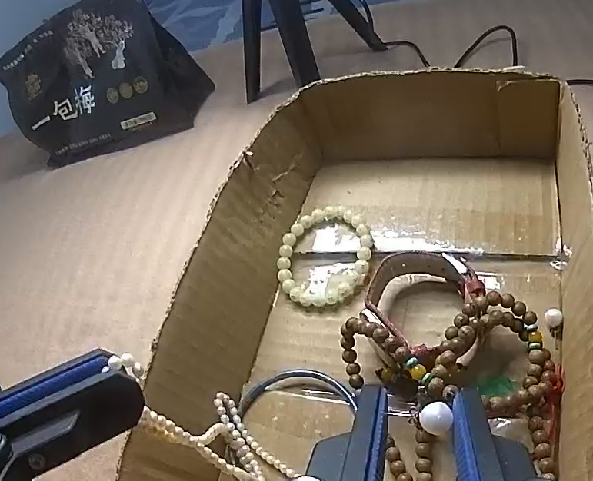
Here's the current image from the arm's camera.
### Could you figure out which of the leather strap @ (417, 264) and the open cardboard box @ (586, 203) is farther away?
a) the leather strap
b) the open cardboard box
a

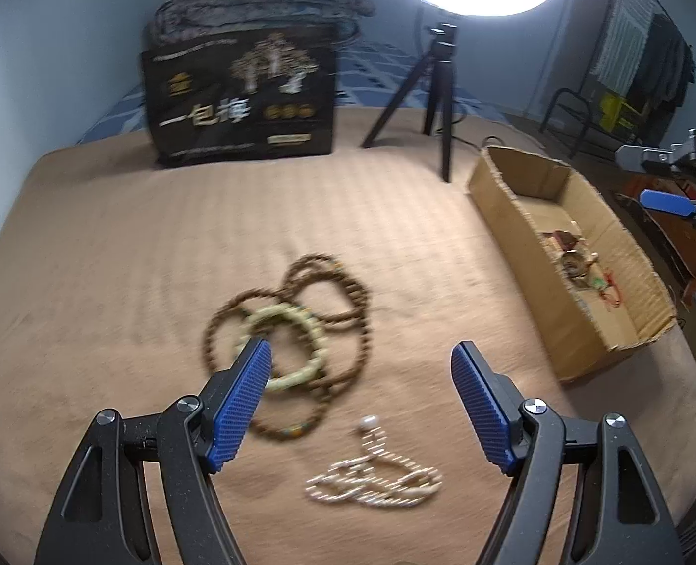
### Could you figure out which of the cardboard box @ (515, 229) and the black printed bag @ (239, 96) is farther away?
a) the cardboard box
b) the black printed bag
b

